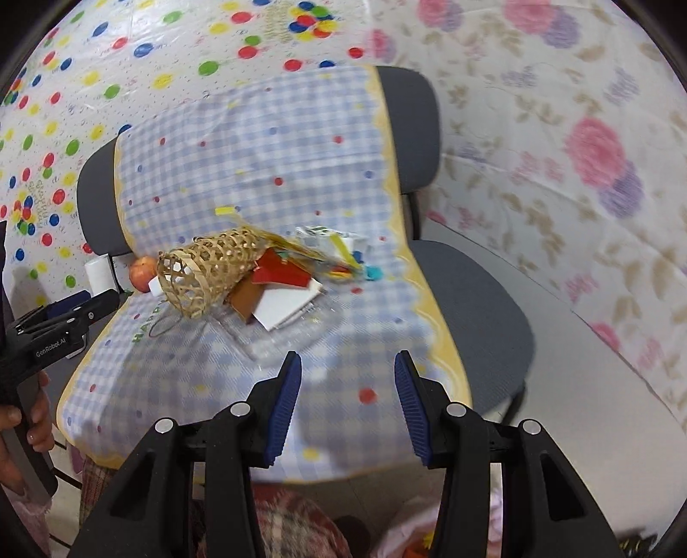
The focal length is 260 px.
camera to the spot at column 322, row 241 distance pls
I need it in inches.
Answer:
Somewhere near 15.4 inches.
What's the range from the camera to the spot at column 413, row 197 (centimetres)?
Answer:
It's 48.4 centimetres away.
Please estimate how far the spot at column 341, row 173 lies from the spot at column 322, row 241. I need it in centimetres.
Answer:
It comes to 14.6 centimetres.
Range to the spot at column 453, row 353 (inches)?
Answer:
About 10.0 inches.
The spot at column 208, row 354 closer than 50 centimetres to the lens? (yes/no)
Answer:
yes
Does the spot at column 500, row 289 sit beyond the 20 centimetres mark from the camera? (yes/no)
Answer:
yes
